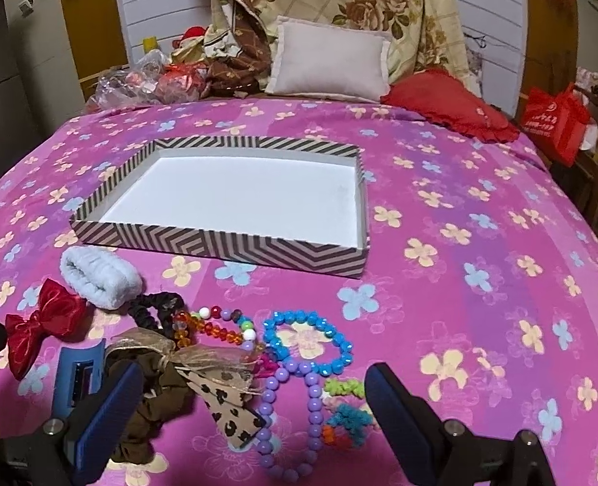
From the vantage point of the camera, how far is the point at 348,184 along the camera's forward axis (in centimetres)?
39.4

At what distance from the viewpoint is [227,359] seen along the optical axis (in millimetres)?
166

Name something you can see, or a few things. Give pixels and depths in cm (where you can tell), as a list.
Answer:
- purple beads [289, 428]: 16.7 cm
- sheet [483, 290]: 26.7 cm
- leopard bow [228, 404]: 15.7 cm
- blue bracelet [306, 341]
- striped box [226, 246]: 26.4 cm

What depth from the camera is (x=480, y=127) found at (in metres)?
0.634

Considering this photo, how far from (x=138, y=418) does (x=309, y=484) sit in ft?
0.388

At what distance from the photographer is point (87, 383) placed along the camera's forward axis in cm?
15.9

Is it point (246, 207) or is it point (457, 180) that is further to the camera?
point (457, 180)

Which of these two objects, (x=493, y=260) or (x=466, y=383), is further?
(x=493, y=260)

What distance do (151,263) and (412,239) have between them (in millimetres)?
280

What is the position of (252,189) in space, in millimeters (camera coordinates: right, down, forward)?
(-59, -69, 376)

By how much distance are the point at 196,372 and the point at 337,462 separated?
10.8 cm

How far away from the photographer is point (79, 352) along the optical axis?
169mm

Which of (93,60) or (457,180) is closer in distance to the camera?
(457,180)

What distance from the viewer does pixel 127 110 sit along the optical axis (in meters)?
0.764

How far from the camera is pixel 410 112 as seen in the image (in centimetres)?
66.5

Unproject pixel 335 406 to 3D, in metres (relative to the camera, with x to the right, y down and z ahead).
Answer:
(0.028, 0.108, 0.177)

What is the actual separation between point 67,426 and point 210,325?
0.548 feet

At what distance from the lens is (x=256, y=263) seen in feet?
0.902
